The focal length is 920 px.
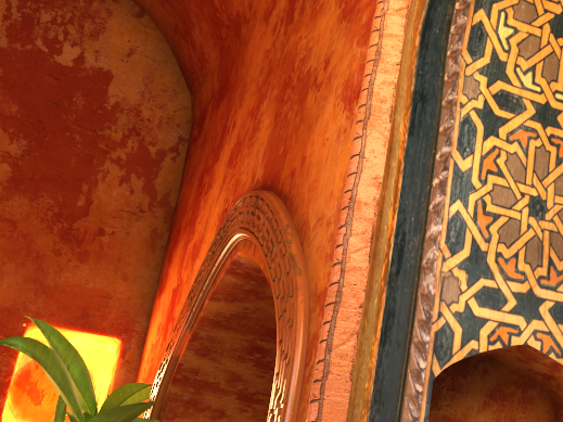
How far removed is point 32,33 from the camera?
735cm

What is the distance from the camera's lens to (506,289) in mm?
2912

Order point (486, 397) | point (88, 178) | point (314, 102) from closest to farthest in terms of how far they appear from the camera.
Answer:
point (486, 397)
point (314, 102)
point (88, 178)

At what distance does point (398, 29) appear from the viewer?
305cm

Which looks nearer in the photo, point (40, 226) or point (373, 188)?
point (373, 188)

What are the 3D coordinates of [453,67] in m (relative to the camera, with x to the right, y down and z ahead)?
(0.56, -0.48, 3.08)

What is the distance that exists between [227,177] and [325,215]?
2170mm

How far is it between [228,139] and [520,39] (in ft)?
9.37

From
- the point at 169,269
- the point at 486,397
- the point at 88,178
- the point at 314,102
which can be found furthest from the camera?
the point at 88,178

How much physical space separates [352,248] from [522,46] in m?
1.00

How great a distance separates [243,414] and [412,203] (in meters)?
3.10

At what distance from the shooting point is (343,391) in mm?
2673

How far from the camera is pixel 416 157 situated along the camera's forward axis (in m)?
2.94

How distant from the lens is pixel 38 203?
7031mm

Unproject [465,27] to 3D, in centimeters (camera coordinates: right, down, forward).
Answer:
(61, -63, 313)

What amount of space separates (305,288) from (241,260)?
1426 mm

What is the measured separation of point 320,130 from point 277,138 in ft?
2.48

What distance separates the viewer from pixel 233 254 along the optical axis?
477 cm

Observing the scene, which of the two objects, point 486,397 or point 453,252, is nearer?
point 453,252

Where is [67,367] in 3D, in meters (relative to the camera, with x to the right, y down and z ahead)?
(-1.16, 0.90, 5.68)

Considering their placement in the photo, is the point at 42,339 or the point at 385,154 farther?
the point at 42,339

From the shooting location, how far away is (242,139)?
5.34m

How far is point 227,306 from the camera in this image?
5.13 m
